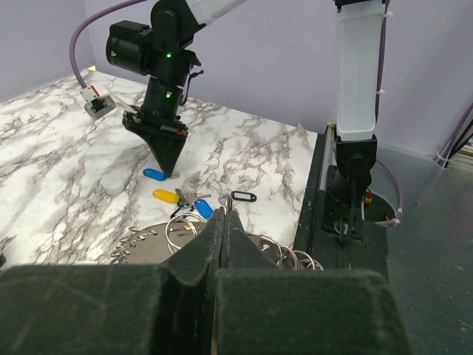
**Question:** If the yellow tag at (163, 195) switched sides relative to the gripper, would it end up on the camera's left?
**Answer:** no

**Question:** Where should a robot be, left or right of the blue tag at (150, 173), to pull it away from the side edge of the picture it's nearest?
**Answer:** right

**Question:** Imagine wiping the image blank with a sideways stroke beginning at the right border. Does the blue tag at (150, 173) vanish ahead of the centre point?
**Answer:** no

